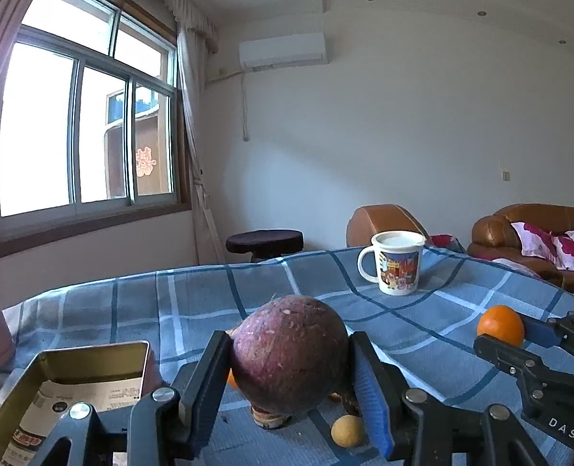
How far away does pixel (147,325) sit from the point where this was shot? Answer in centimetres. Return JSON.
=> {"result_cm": 38.4}
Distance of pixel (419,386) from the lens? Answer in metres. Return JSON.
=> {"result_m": 0.226}
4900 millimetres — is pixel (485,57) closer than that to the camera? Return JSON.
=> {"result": true}
